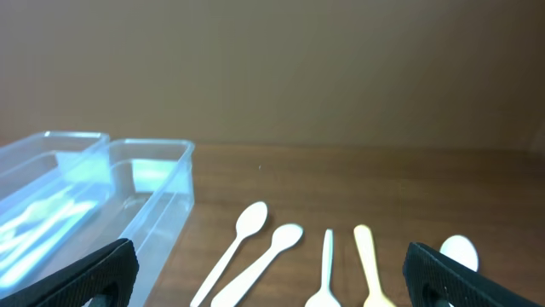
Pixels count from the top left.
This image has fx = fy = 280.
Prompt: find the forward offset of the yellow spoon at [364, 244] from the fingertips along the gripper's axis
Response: about 201 mm

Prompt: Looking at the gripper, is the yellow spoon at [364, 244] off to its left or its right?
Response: right

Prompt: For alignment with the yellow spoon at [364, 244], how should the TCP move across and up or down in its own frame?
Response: 119 mm right / 182 mm down

